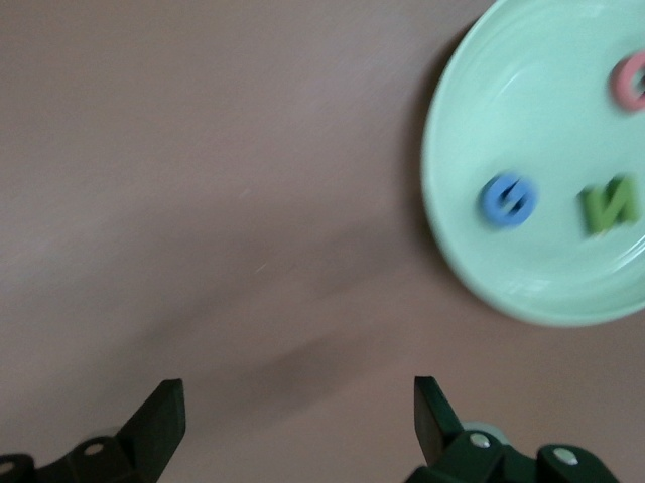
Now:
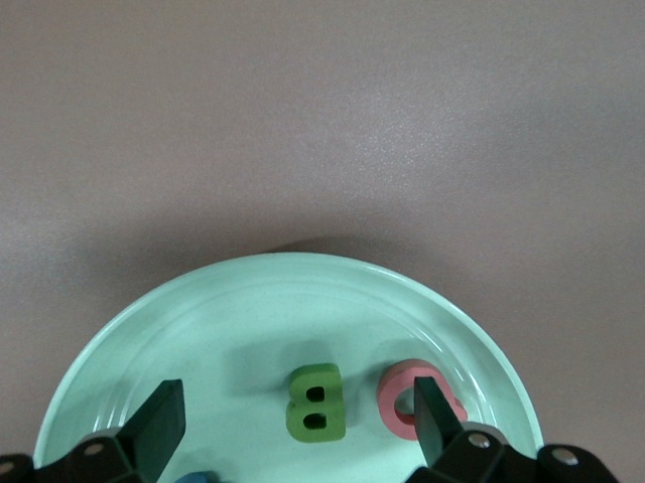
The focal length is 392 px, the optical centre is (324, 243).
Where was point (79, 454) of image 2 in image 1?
on the gripper
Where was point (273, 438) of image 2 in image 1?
[547, 141]
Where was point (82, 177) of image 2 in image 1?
out of view
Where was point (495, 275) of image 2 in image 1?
out of view
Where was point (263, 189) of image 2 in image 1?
out of view
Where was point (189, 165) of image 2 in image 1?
out of view
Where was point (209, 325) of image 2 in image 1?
[499, 56]
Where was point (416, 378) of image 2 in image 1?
on the gripper
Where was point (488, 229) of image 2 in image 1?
out of view
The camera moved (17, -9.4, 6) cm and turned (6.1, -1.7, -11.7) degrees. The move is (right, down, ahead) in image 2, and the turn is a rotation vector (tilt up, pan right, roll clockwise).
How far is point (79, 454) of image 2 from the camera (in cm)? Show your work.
In image 1: it moves with the camera, so can't triangulate
Estimated depth ≈ 10.1 cm
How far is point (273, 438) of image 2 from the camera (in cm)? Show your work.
In image 1: (547, 141)
Lens distortion: small
With the camera's turn undone = (547, 141) rotated by (-6.1, 1.7, 11.7) degrees = (571, 231)
Disparity in x = 571 - 273 = 298 px
Pixels from centre = 571 - 324 = 247 px
Depth = (focal length · move right - pixels from centre · move ahead) / disparity = (392 · 17 - 247 · 6) / 298 = (6664 - 1482) / 298 = 5182 / 298 = 17.4 cm
